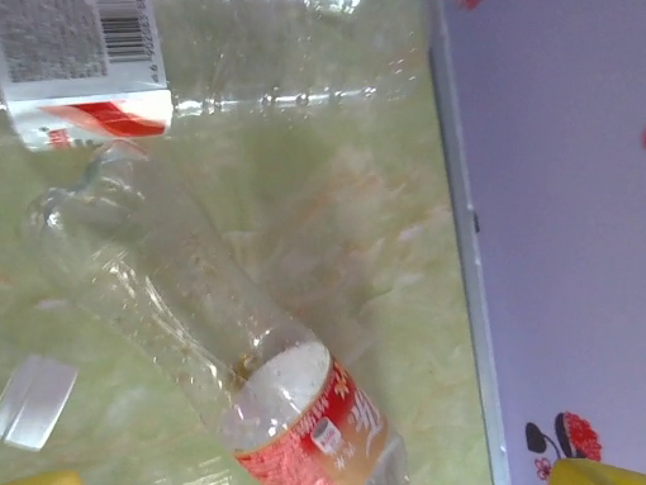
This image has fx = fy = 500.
Determine whether the loose white scrap is narrower than 4 cm. Yes.
the depth at the loose white scrap, in cm? 17 cm.
Before I go further, how long is the loose white scrap, in cm? 3 cm.
